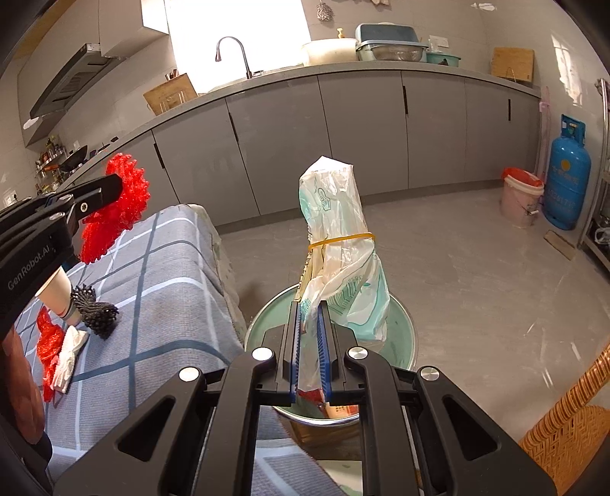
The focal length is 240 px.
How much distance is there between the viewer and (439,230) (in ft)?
3.251

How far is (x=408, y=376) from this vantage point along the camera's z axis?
69 millimetres

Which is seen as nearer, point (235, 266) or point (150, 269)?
point (150, 269)

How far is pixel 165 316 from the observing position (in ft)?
0.698

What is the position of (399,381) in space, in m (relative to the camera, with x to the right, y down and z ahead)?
(0.032, 0.044, 0.066)

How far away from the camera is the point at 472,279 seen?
2.396ft

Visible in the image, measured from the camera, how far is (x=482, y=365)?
0.481m

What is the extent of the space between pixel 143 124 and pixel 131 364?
47.75 inches

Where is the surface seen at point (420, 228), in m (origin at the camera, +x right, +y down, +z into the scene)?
(0.544, -0.104, 1.024)

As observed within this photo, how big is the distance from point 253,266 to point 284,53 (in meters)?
1.371

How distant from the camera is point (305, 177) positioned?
0.175 metres

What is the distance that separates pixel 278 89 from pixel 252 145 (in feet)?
0.982

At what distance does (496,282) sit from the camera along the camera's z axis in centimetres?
68.2

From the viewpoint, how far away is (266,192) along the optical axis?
1172 millimetres

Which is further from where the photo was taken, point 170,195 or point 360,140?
point 170,195

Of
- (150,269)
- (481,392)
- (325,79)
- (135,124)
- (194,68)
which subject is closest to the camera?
(150,269)

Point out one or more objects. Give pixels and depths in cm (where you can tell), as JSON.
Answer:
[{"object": "pink bucket", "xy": [520, 195]}, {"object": "black net", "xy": [95, 309]}, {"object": "white wad", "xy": [68, 351]}, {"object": "tablecloth", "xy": [167, 275], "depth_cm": 27.3}, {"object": "paper cup", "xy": [57, 290]}, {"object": "plastic bag", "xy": [335, 229], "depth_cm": 15.6}]

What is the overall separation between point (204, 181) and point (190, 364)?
1122 mm
